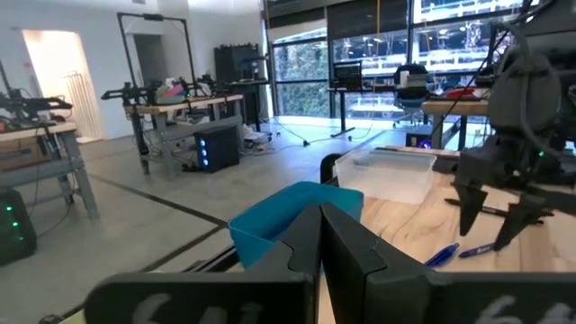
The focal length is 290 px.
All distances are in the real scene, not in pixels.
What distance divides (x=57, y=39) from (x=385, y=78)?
458.0 centimetres

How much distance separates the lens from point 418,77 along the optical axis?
11.739ft

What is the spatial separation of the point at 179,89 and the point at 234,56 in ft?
4.639

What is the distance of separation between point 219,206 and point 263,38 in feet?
12.070

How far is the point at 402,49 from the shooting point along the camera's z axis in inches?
157.87

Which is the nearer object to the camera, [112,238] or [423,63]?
[112,238]

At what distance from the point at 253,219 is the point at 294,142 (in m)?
3.853

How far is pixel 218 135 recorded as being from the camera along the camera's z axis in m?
3.240

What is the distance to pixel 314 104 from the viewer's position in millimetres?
4978

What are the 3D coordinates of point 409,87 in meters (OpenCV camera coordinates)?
(1.450, -0.948, 3.570)

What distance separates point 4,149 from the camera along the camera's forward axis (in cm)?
203.2

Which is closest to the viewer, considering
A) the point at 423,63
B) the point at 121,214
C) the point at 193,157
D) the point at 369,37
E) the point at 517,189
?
the point at 517,189

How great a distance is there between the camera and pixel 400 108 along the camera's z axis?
12.316ft

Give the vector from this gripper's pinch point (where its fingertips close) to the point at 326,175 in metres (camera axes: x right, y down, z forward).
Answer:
(0.079, 0.009, 0.632)

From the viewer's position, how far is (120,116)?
462.3cm

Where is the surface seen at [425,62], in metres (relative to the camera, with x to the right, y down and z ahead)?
(1.805, -1.377, 3.897)

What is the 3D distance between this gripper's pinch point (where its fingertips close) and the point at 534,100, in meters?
0.314

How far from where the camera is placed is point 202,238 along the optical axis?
1971 mm

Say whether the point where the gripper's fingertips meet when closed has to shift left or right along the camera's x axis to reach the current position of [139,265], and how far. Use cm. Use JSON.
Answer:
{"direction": "left", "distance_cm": 91.6}

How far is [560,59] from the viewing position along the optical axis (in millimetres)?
323

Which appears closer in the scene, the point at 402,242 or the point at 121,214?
the point at 402,242

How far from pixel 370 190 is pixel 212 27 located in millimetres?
4702

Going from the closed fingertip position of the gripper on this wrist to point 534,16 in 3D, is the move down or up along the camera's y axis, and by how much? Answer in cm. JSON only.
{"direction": "up", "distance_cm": 20.3}

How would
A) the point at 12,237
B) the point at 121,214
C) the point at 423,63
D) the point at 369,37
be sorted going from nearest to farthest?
the point at 12,237, the point at 121,214, the point at 423,63, the point at 369,37

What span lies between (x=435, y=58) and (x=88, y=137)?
16.855ft

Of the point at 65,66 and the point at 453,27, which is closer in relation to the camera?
the point at 453,27

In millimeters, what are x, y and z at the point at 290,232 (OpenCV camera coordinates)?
(0, 18, 79)
